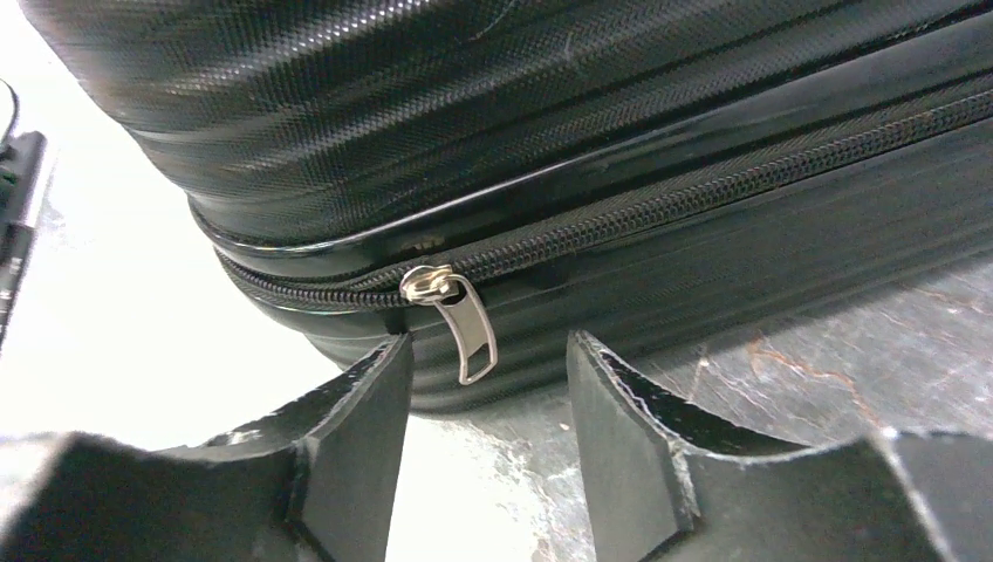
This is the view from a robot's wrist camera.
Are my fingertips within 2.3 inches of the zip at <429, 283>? Yep.
